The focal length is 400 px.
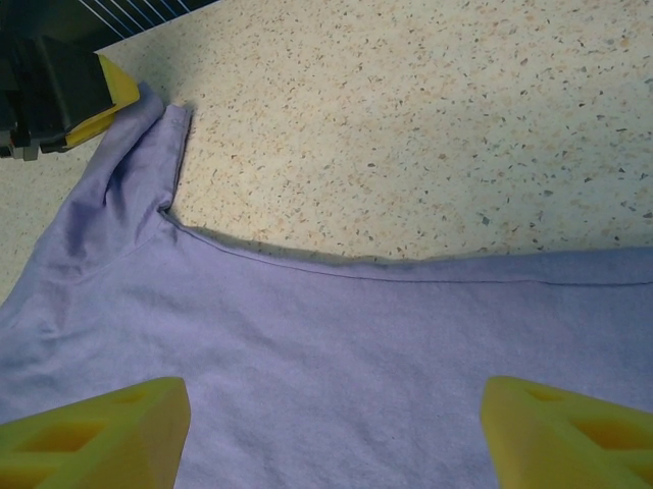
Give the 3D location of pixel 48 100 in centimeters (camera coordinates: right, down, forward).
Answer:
(-18.4, -9.8, 26.0)

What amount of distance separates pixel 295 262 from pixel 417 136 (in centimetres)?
9.6

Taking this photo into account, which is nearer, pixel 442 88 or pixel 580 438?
pixel 580 438

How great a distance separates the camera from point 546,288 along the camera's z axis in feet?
0.534

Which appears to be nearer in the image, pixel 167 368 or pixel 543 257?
pixel 543 257

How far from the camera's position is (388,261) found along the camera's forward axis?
20.2 cm

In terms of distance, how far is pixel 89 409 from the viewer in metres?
0.073

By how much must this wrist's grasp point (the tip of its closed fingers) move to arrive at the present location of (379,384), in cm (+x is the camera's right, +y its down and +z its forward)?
(2.2, 2.8, 9.1)

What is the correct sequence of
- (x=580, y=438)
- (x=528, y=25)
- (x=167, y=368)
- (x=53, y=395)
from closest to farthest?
(x=580, y=438) → (x=528, y=25) → (x=167, y=368) → (x=53, y=395)

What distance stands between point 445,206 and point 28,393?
351mm

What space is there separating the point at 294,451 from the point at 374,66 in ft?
0.728

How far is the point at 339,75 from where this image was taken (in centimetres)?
25.7

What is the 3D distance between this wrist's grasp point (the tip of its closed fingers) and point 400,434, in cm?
9.7

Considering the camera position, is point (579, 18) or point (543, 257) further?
point (579, 18)

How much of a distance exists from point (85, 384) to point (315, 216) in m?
0.212

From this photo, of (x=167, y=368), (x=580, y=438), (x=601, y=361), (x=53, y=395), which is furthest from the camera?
(x=53, y=395)

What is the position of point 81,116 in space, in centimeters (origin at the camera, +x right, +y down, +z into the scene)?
(-16.7, -8.9, 26.7)

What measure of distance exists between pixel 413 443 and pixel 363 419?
2.5 centimetres

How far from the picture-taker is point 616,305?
149 millimetres

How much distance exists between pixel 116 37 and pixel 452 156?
44.5 cm

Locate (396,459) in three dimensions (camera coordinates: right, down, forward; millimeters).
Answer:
(29, 91, 170)

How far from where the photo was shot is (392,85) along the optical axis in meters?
0.234

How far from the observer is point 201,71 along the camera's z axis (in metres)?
0.337

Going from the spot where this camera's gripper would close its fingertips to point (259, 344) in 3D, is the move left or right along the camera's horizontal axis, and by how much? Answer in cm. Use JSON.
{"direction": "left", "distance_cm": 4.0}

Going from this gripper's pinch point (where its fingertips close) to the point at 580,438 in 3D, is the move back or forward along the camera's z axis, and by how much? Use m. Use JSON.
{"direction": "back", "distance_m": 0.031}

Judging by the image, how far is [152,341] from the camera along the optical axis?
0.265 m

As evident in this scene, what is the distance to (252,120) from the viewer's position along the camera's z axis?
28.5 centimetres
